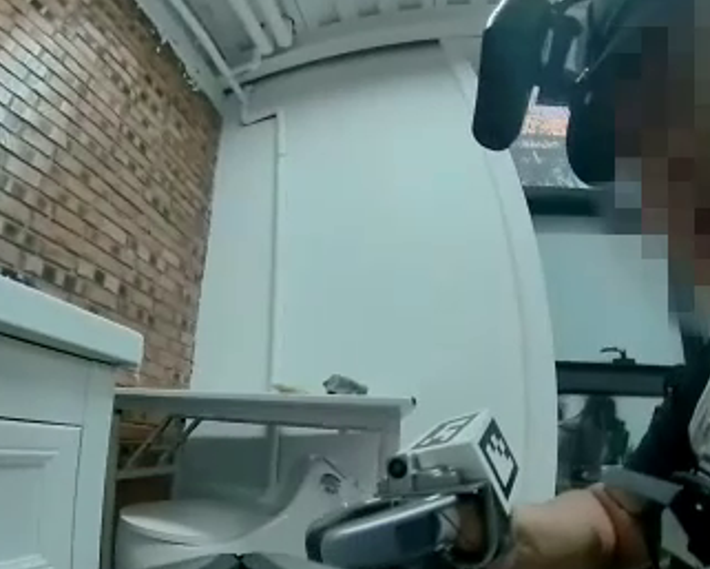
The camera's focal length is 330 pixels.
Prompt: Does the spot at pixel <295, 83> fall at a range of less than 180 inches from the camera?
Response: yep

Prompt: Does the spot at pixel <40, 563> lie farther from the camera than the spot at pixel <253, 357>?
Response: nope

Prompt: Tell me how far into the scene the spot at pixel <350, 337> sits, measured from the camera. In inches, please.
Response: approx. 47.8 inches

